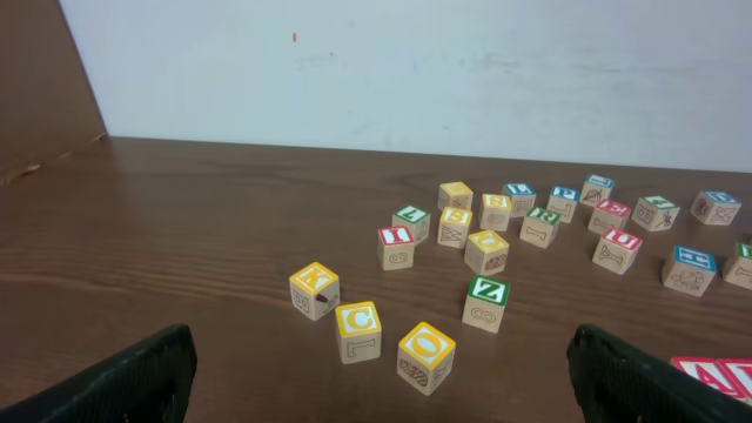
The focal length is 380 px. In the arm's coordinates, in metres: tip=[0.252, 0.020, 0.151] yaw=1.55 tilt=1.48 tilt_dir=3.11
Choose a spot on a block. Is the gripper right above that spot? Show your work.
Block: pixel (427, 346)
Going straight down, the gripper lands: below the picture
Error right in the picture ≈ 0.038 m
Error up in the picture ≈ 0.110 m
Picture right, in the arm's axes = (cos(yaw), sin(yaw)) = (cos(1.55), sin(1.55)) = (0.021, 1.000)
Picture up, in the arm's axes = (-sin(yaw), cos(yaw)) = (-1.000, 0.021)
Move = error right · picture right + error up · picture up = 0.038 · (0.021, 1.000) + 0.110 · (-1.000, 0.021) = (-0.109, 0.040) m
New position = tip + move = (0.252, 0.020) + (-0.109, 0.040) = (0.143, 0.060) m
Length of the move = √((-0.109)² + 0.040²) = 0.116 m
Lined up (within 0.02 m)? 0.116 ≥ 0.02, so no
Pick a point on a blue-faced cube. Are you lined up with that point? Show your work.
Blue-faced cube: pixel (690, 263)
Going straight down, the gripper lands: below the picture
Error right in the picture ≈ 0.285 m
Error up in the picture ≈ 0.201 m
Picture right, in the arm's axes = (cos(yaw), sin(yaw)) = (cos(1.55), sin(1.55)) = (0.021, 1.000)
Picture up, in the arm's axes = (-sin(yaw), cos(yaw)) = (-1.000, 0.021)
Move = error right · picture right + error up · picture up = 0.285 · (0.021, 1.000) + 0.201 · (-1.000, 0.021) = (-0.195, 0.289) m
New position = tip + move = (0.252, 0.020) + (-0.195, 0.289) = (0.057, 0.309) m
Length of the move = √((-0.195)² + 0.289²) = 0.349 m
Lined up (within 0.02 m)? 0.349 ≥ 0.02, so no
